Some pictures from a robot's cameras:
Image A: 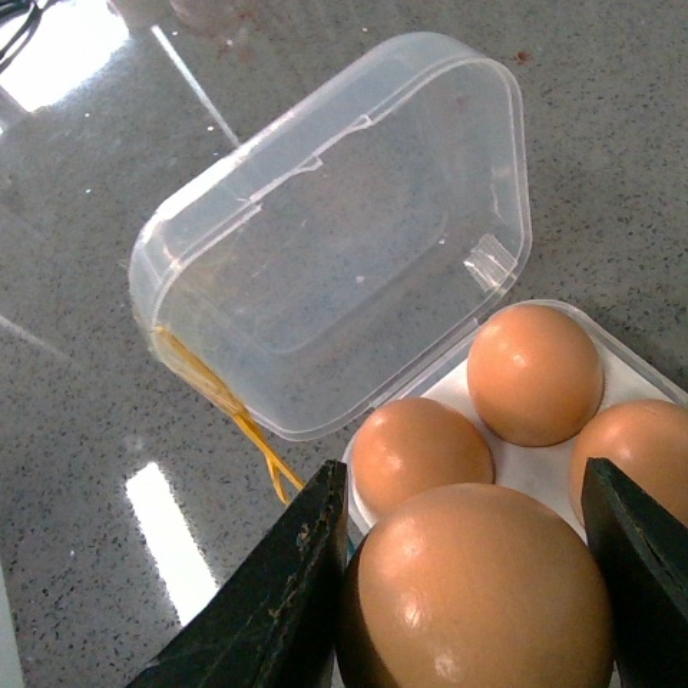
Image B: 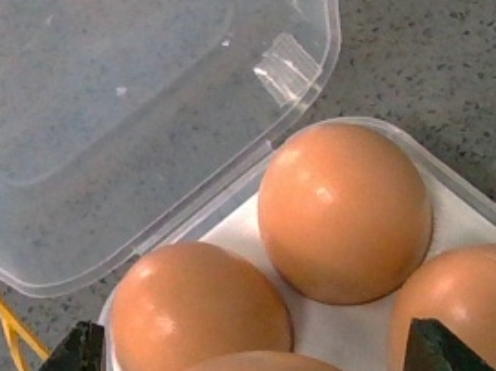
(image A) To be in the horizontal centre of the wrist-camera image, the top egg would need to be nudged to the left.
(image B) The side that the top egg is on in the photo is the right.
